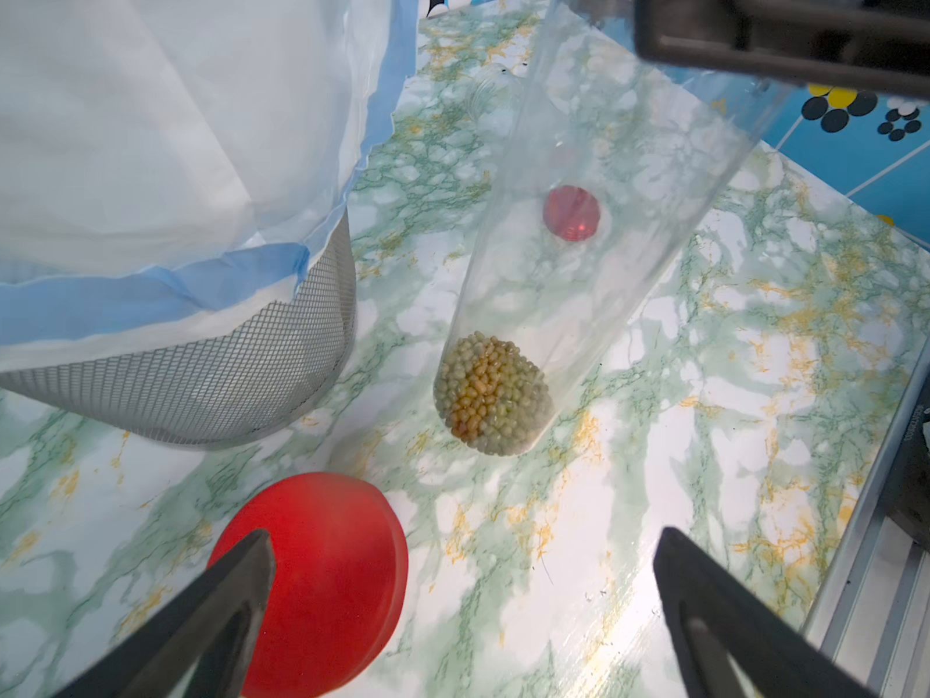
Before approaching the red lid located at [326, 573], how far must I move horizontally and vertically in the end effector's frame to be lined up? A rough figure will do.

left by 5 cm and down by 5 cm

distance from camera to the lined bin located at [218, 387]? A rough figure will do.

20 cm

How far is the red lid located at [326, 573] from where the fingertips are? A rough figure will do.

7 cm

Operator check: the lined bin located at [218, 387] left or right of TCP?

left

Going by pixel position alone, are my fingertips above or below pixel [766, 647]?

above

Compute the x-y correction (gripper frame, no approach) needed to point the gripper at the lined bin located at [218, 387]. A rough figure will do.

left by 12 cm and down by 3 cm

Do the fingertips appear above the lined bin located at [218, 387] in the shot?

no

